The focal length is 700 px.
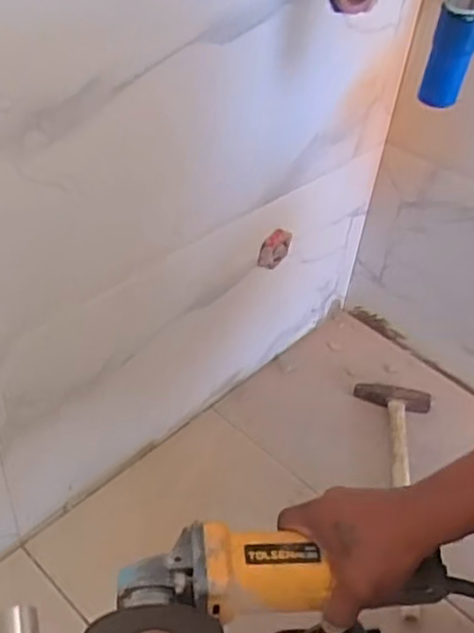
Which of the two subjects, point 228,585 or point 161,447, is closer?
point 228,585

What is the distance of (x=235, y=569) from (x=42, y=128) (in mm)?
360

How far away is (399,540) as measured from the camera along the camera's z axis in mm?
508

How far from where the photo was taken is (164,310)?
2.465 ft

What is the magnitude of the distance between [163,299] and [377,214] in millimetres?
383

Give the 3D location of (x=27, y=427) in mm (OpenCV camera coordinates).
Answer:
(-205, 109, 676)

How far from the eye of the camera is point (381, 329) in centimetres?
108.1

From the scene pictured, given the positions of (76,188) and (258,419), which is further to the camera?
(258,419)

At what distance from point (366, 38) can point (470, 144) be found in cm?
20.4

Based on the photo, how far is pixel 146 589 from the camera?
52.1cm

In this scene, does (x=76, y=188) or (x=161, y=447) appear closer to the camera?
(x=76, y=188)

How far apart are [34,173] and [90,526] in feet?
1.523

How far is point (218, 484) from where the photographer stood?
88.8 cm

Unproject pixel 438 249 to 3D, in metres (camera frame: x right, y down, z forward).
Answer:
(0.269, -0.089, 0.956)

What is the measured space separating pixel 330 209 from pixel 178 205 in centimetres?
28.7

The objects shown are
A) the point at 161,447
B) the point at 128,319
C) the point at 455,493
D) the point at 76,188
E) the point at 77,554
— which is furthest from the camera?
the point at 161,447

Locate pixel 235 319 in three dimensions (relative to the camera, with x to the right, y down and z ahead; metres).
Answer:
(-0.003, 0.003, 0.880)

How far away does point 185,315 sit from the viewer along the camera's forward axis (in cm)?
78.6

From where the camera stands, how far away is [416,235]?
37.96 inches

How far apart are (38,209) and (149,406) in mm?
352

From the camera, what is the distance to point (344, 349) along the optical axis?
1051 mm

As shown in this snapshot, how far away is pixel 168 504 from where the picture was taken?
2.836 ft

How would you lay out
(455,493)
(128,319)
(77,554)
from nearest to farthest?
(455,493)
(128,319)
(77,554)
